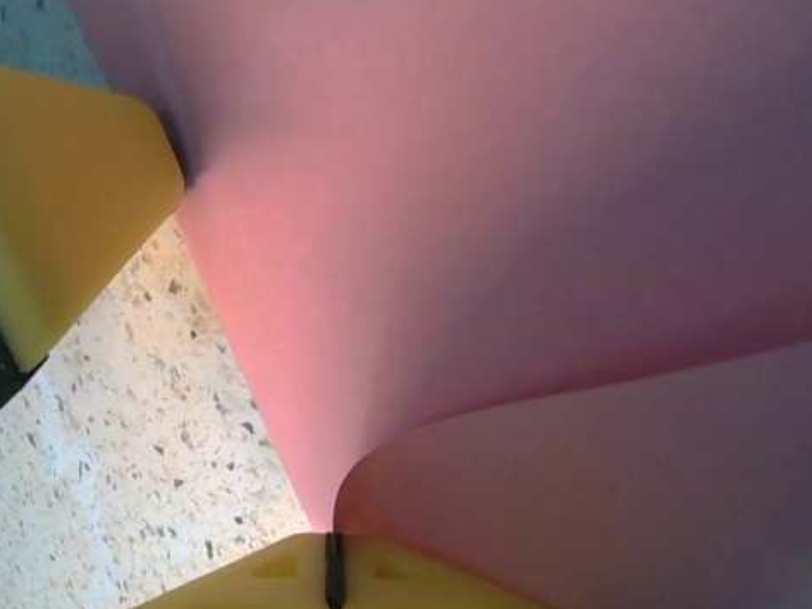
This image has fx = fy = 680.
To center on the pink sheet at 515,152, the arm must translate right.
